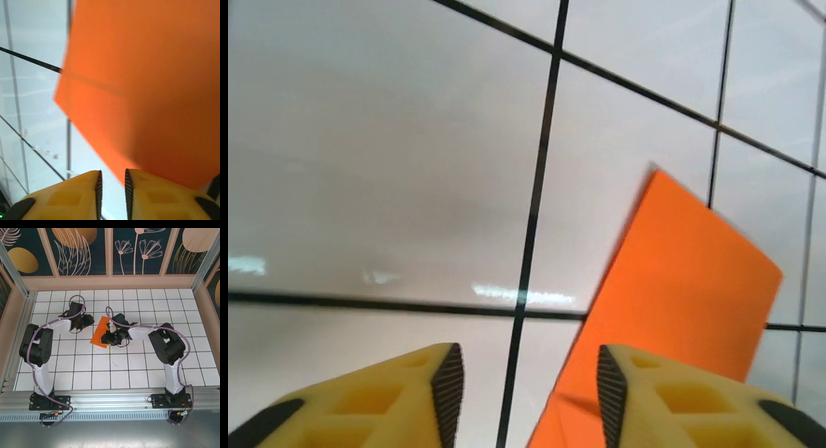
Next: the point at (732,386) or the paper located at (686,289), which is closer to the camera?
the point at (732,386)
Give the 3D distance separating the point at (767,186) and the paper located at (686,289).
8.7 centimeters
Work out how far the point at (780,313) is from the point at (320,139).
25.0 centimeters
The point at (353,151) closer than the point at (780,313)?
yes
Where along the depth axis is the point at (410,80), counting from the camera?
11.5 centimeters
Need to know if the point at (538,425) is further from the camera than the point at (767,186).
no
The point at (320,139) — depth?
10.4 centimeters
